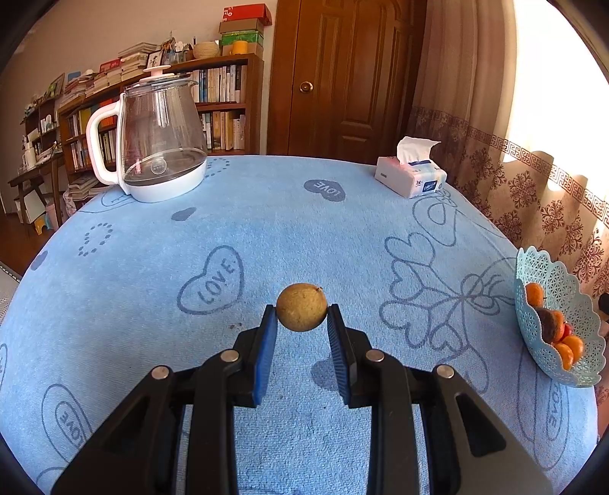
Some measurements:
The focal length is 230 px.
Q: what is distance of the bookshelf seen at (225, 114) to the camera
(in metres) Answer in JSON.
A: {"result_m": 0.995}
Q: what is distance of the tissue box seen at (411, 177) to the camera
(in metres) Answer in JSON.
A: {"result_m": 0.350}
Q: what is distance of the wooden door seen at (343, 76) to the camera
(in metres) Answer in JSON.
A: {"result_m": 1.017}
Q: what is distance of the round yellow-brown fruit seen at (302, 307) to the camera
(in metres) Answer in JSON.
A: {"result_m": 0.110}
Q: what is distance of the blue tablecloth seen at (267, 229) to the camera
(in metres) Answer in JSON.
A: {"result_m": 0.260}
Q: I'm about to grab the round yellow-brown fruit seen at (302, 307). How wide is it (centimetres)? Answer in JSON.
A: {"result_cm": 2.6}
